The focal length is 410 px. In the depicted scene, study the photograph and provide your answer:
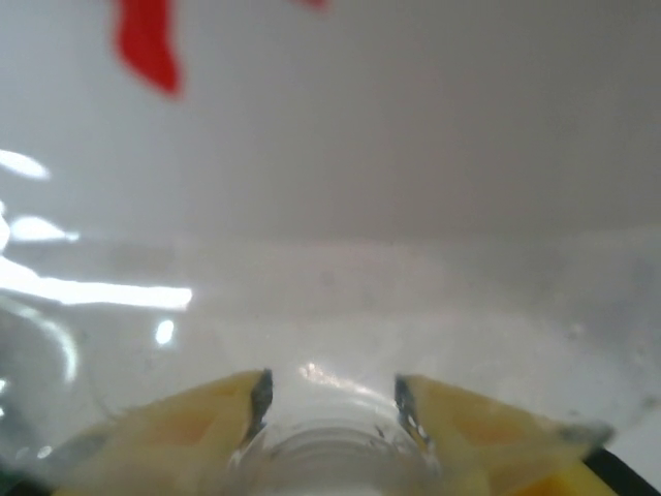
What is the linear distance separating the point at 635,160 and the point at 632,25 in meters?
0.048

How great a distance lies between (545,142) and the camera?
151mm

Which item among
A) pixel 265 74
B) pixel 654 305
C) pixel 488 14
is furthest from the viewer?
pixel 265 74

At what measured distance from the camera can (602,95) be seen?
143 millimetres

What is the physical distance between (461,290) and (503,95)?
7.9cm

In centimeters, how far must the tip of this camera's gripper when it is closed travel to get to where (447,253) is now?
8.5

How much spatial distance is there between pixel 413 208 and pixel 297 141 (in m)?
0.067

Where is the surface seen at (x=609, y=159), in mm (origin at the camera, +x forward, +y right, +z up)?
(140, 98, 31)

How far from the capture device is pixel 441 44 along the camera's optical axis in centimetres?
17.4

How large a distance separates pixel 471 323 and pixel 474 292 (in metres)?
0.011

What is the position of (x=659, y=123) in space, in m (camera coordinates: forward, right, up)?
(0.134, 0.110, 0.041)

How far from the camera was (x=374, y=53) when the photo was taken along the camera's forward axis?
0.191 m

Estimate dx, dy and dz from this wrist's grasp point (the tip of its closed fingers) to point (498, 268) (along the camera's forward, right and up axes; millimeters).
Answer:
(56, 61, 26)

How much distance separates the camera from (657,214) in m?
0.132

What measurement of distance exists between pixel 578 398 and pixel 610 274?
0.141 ft

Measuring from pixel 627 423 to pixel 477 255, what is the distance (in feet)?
0.232

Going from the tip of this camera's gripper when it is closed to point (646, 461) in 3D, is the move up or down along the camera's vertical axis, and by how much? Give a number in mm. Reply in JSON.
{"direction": "down", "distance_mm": 34}

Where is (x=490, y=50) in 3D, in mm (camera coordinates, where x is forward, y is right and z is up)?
(164, 66, 80)

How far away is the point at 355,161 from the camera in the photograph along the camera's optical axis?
188 mm

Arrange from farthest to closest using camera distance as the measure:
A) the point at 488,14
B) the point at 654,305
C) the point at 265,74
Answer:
the point at 265,74, the point at 488,14, the point at 654,305

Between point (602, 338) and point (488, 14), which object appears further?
point (488, 14)

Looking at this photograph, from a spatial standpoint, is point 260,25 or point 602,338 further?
point 260,25

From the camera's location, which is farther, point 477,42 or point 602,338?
point 477,42

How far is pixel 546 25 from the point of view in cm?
15.4

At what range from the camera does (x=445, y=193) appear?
0.168 m

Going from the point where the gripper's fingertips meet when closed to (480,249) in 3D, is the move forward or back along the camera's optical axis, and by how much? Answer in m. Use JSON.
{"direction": "forward", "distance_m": 0.062}

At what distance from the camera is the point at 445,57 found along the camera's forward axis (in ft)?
0.567
